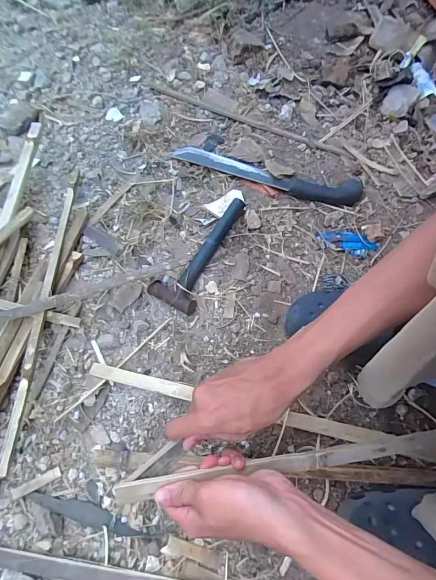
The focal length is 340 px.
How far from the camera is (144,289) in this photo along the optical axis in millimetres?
590

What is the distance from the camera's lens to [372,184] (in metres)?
0.685

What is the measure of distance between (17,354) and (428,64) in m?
1.099

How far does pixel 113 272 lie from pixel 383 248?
496mm

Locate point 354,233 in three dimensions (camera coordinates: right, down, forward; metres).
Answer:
(0.260, -0.108, 0.643)

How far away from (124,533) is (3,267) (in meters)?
0.446

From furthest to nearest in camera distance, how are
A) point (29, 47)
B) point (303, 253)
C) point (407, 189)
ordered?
point (29, 47) → point (407, 189) → point (303, 253)

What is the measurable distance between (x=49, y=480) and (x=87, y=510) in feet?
0.214

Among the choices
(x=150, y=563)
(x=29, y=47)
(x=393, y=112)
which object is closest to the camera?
(x=150, y=563)

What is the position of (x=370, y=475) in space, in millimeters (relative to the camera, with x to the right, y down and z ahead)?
(208, 252, 459)

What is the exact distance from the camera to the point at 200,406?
36.4cm

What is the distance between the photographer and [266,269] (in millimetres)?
603

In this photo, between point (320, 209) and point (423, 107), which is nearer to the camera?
point (320, 209)

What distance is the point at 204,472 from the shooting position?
0.361m

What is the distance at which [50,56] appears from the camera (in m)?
0.840

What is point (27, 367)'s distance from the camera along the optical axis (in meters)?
0.468

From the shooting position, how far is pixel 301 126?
2.549ft

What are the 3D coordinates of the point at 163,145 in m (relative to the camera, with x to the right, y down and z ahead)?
(-0.118, -0.313, 0.730)

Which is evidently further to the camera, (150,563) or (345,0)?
(345,0)

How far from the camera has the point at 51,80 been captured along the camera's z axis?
80.6cm

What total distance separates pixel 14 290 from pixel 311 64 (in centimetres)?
86.0

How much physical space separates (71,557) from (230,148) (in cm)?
74.6

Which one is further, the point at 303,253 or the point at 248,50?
the point at 248,50
